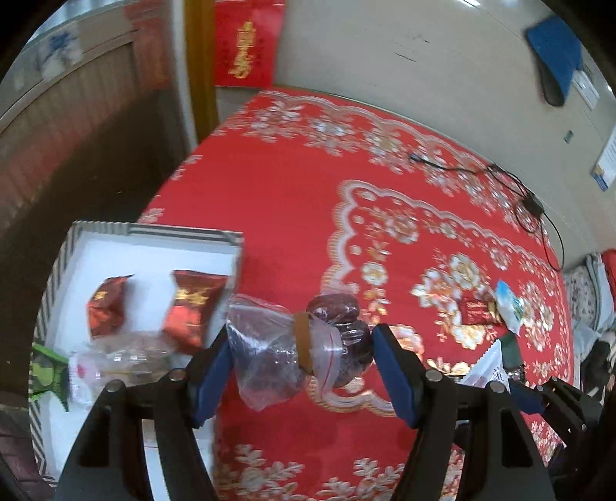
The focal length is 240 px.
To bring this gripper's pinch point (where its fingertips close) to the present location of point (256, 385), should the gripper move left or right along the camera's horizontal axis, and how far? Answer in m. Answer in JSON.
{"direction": "left", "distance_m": 0.022}

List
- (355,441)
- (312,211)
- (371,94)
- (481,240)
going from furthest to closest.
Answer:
(371,94), (481,240), (312,211), (355,441)

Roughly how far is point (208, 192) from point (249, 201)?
0.181ft

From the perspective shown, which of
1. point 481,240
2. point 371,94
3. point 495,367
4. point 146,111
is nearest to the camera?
point 495,367

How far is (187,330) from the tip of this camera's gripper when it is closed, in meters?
0.095

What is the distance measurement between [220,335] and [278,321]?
0.028 meters

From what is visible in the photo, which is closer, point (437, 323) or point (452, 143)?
point (437, 323)

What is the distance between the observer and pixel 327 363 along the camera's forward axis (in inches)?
3.68

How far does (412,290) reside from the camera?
0.234 metres

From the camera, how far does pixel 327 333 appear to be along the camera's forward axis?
3.85 inches

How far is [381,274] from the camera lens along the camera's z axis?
23.7 cm

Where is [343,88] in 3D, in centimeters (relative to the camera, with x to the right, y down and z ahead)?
(9.3, -42.2, 44.1)

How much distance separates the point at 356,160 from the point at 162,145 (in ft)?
1.502

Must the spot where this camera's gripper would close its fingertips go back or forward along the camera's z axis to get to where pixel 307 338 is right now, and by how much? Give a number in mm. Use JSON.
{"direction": "back", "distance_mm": 37}

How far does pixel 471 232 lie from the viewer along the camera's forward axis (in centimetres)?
29.7

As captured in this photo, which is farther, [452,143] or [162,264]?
[452,143]

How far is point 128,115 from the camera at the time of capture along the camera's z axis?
0.290 meters

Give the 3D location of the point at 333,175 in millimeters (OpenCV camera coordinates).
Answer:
(38, -120, 298)

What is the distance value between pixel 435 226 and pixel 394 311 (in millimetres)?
151

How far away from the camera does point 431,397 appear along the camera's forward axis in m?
0.063

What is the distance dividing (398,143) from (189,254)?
39.9 cm

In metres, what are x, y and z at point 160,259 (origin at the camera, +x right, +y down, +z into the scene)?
(-0.145, -0.006, 0.206)

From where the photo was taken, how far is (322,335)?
0.096 m

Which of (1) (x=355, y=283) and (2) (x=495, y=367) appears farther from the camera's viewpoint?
(1) (x=355, y=283)

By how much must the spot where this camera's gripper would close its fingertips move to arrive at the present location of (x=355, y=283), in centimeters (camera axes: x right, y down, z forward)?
(5.0, -1.7, 9.7)

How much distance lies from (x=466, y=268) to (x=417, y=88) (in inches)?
17.38

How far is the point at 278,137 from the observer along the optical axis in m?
0.328
